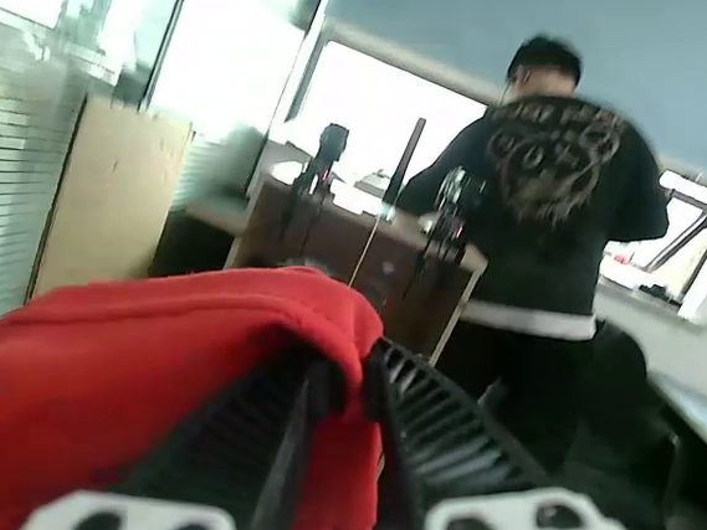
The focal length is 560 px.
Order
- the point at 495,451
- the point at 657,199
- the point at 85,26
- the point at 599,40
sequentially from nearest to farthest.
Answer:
the point at 495,451 → the point at 85,26 → the point at 657,199 → the point at 599,40

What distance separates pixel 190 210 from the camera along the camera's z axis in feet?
5.71

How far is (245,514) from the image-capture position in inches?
3.17

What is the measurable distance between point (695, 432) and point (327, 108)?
1.80 m

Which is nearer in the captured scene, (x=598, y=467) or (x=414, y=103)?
(x=598, y=467)

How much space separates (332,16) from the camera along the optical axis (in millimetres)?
2206

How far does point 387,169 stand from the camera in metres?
2.36

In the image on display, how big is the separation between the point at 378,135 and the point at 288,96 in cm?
41.4

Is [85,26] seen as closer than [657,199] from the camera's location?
Yes

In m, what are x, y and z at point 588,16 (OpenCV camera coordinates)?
(0.869, -0.920, 2.048)

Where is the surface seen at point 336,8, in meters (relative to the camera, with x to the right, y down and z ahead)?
(-0.067, -0.999, 2.192)

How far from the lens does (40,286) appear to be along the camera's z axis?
134.0cm

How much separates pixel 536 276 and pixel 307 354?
1.32 meters

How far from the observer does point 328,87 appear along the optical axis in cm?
233.7

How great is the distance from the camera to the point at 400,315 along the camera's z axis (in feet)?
4.05

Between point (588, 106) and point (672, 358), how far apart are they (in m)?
1.44

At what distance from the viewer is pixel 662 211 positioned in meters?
1.34

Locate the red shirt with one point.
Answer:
[132, 391]
